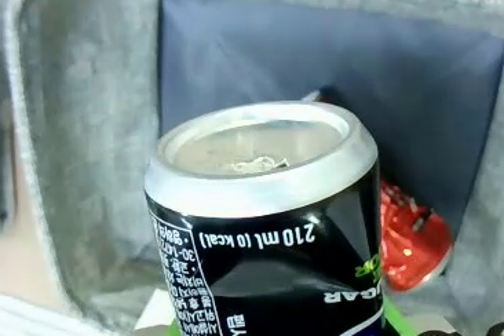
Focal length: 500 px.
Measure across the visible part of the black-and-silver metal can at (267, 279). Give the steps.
Physical span: about 4.7 cm
Edges: (167, 284), (380, 274)
Apparent span = sqrt((380 - 167)^2 + (284 - 274)^2) = 213 px
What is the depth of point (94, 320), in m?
0.294
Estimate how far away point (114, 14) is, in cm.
26.7
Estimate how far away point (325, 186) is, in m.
0.096
